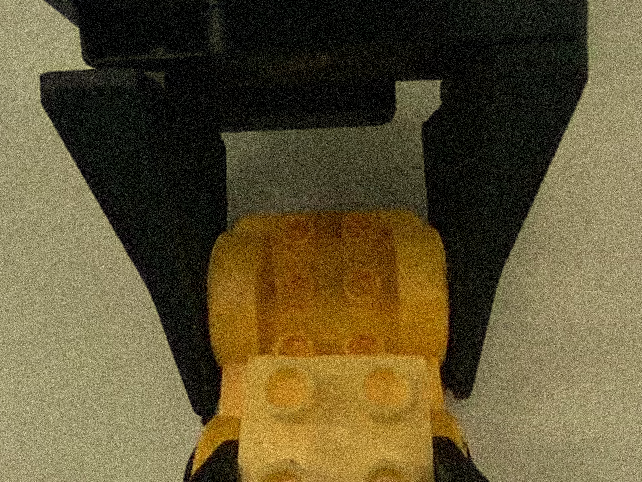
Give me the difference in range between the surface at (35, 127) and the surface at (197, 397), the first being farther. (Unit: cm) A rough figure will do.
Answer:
about 7 cm
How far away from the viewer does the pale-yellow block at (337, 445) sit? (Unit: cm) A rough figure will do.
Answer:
about 8 cm
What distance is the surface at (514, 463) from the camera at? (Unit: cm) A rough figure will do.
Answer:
about 13 cm
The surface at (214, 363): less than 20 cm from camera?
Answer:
yes
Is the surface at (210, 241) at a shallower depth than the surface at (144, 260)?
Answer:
no
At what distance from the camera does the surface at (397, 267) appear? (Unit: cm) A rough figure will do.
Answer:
about 12 cm
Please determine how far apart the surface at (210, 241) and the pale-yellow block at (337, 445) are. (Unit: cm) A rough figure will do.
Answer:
about 6 cm
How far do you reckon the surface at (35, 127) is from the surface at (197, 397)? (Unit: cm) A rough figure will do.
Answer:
about 13 cm
